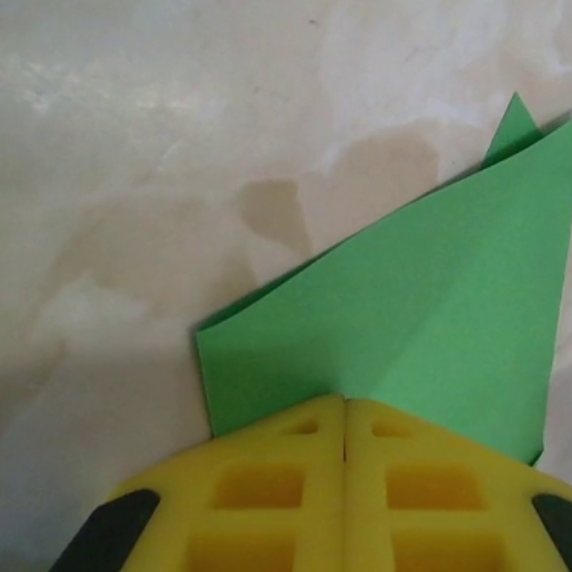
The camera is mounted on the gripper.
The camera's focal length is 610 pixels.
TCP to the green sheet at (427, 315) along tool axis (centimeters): 1.7
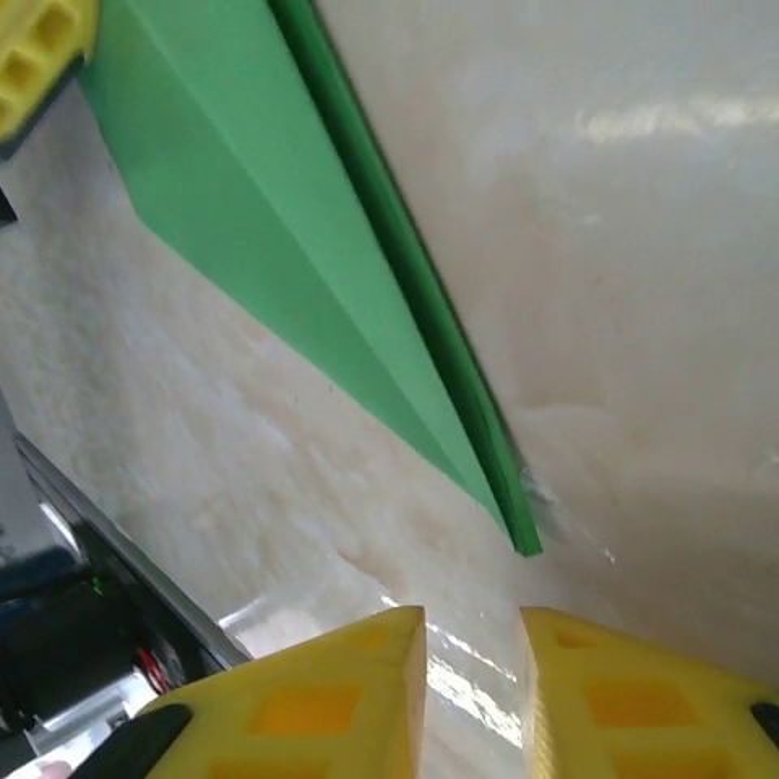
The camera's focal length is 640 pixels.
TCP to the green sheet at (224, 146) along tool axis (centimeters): 6.2
